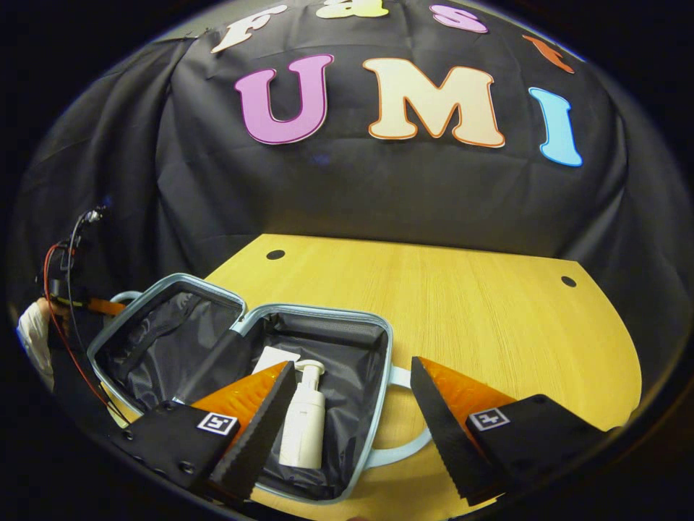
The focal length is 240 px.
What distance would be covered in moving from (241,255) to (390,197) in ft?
1.569

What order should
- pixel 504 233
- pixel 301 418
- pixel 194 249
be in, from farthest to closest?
pixel 194 249 → pixel 504 233 → pixel 301 418

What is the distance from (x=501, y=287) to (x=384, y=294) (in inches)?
11.76

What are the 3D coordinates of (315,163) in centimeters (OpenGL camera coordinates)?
(-8.6, 29.8, -57.0)

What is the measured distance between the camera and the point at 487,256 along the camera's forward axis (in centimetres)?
59.9

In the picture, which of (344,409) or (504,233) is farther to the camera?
(504,233)

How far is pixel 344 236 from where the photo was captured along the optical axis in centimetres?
69.6

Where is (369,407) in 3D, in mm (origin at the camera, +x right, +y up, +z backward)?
(25, -193, -218)

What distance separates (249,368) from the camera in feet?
0.971

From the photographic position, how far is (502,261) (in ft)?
1.878

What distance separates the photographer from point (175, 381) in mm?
266

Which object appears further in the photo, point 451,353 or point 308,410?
point 451,353

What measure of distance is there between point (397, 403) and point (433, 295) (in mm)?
279

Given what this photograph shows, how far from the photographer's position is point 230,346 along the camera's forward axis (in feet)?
0.897

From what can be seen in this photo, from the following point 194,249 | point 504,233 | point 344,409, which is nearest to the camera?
point 344,409

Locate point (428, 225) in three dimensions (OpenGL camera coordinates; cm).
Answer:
(23.0, 11.4, -62.1)

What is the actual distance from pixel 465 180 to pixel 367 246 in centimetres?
35.1

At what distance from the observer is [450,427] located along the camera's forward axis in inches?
2.66

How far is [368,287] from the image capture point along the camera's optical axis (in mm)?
502

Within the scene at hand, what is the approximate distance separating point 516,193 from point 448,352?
524 mm

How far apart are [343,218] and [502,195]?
46.8 centimetres

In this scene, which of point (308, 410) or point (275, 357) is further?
point (275, 357)

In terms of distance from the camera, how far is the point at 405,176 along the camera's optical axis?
55.6 centimetres
